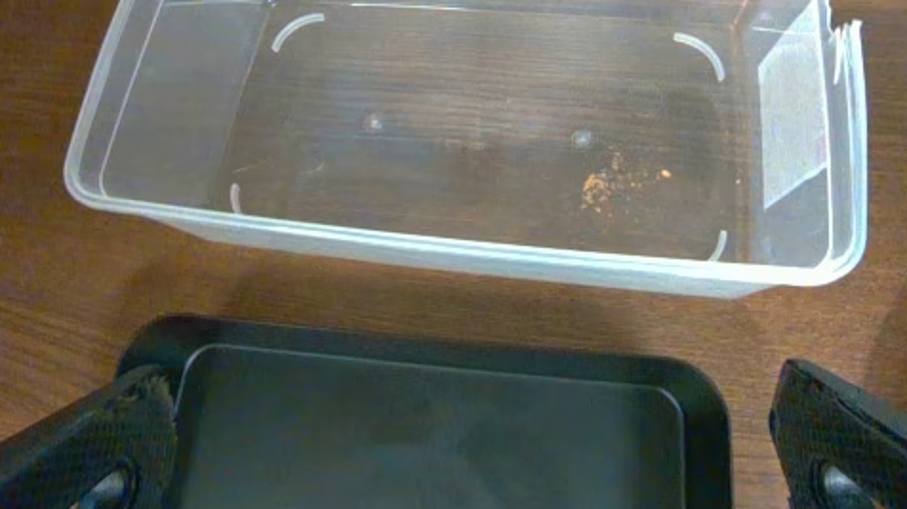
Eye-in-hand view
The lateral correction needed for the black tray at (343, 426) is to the left.
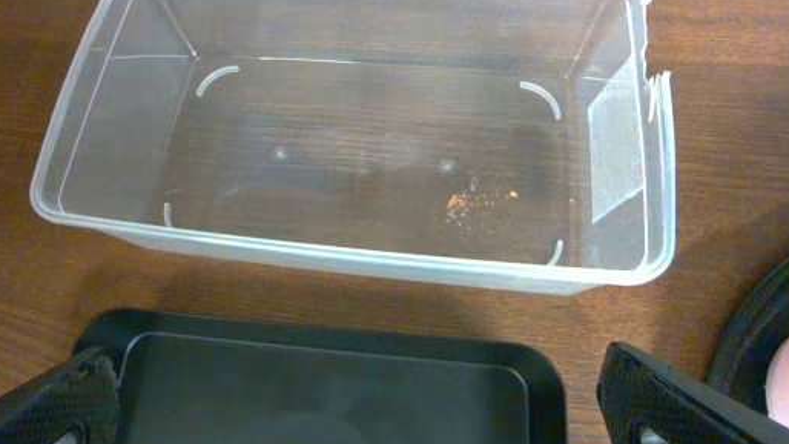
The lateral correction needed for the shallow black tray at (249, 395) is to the left.
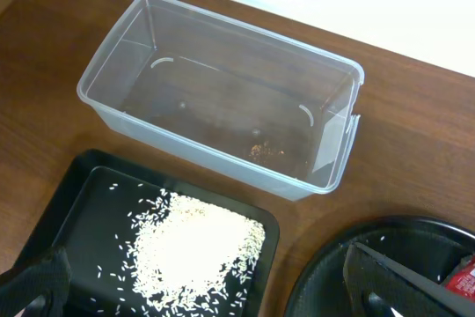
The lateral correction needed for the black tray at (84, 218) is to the left.
